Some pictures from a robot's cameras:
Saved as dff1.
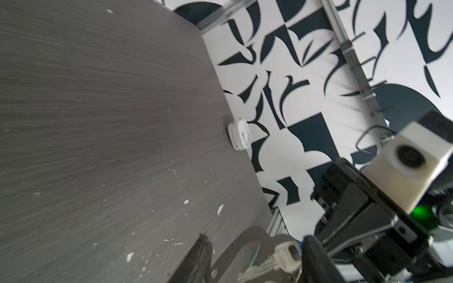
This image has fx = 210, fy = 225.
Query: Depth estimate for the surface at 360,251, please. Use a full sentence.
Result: Judging by eye, the surface at 360,251 is 18.5cm from the camera.
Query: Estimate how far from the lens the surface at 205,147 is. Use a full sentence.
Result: Measured from the camera, the surface at 205,147 is 56.3cm away.
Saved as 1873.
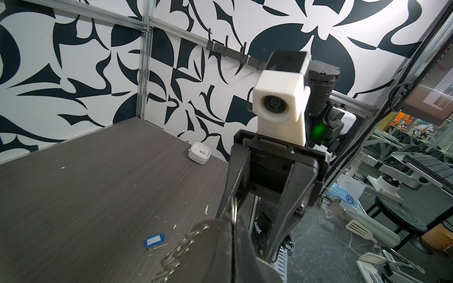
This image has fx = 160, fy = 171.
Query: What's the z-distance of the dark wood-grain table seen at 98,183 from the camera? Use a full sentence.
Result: The camera sees the dark wood-grain table seen at 98,183 at a depth of 48.2cm.
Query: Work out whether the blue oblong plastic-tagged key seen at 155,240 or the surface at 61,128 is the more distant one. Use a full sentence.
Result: Of the blue oblong plastic-tagged key seen at 155,240 and the surface at 61,128, the camera is farther from the surface at 61,128.
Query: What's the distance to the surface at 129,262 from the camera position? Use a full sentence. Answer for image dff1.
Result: The camera sees the surface at 129,262 at a depth of 31.6cm.
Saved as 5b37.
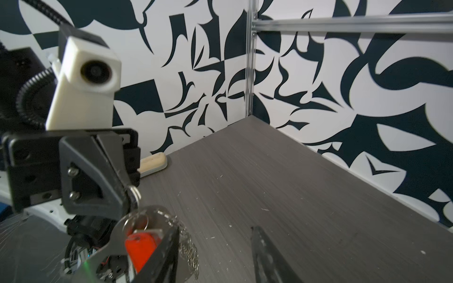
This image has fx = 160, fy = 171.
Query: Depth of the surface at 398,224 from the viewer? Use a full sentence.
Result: The estimated depth of the surface at 398,224 from the camera is 42.0cm.
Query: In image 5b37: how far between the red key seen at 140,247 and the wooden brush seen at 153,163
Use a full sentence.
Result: The real-world distance between the red key seen at 140,247 and the wooden brush seen at 153,163 is approximately 57.2cm.
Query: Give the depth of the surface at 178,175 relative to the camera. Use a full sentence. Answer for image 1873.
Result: The distance from the camera to the surface at 178,175 is 61.4cm.
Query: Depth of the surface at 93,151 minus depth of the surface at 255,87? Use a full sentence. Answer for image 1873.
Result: Along the optical axis, the surface at 93,151 is offset behind the surface at 255,87 by 46.3cm.
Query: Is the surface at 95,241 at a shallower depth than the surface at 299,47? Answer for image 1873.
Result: Yes
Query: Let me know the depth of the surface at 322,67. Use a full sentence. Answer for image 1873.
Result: Looking through the camera, the surface at 322,67 is about 19.5cm away.
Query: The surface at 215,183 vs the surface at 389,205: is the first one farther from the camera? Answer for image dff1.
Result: Yes
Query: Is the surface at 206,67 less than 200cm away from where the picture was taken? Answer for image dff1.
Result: Yes
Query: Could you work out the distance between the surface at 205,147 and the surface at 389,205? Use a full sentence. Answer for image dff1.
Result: The direct distance between the surface at 205,147 and the surface at 389,205 works out to 43.3cm.
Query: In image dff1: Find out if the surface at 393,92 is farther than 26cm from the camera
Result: Yes
